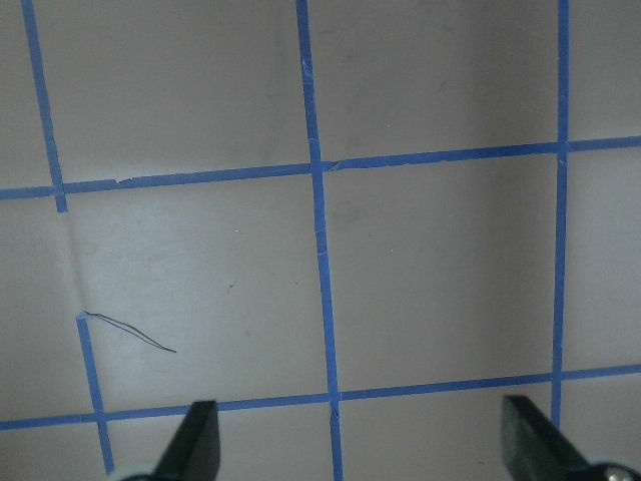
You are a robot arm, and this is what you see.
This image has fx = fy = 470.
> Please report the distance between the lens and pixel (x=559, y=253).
roughly 470 mm
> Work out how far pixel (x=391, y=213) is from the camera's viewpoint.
roughly 457 mm
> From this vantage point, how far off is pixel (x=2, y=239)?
roughly 450 mm
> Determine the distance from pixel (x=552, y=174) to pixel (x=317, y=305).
roughly 264 mm
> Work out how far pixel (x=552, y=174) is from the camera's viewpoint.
roughly 454 mm
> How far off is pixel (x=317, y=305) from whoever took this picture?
roughly 472 mm
